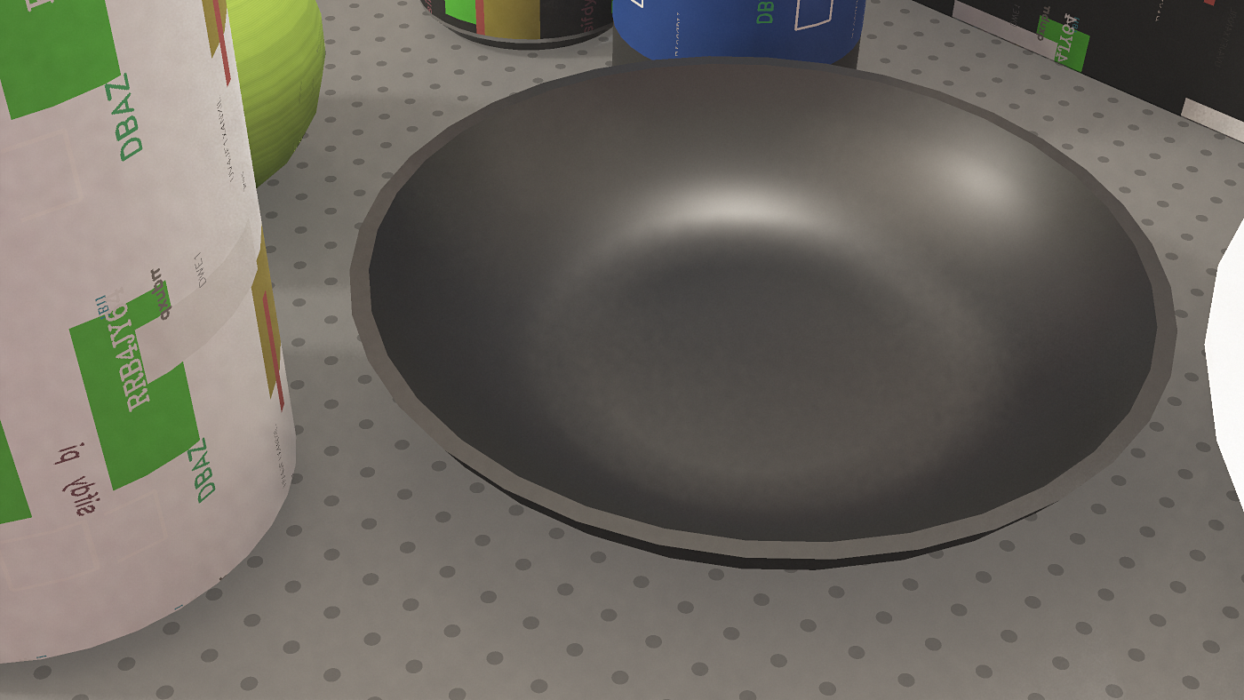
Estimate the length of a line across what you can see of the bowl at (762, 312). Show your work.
True size ≈ 12.7 cm
Edge pixels: (354, 252), (1170, 373)
Apparent size = √((1170 − 354)² + (373 − 252)²) = 825 px
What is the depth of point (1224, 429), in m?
0.225
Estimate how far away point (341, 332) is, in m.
0.271
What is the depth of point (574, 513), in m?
0.202
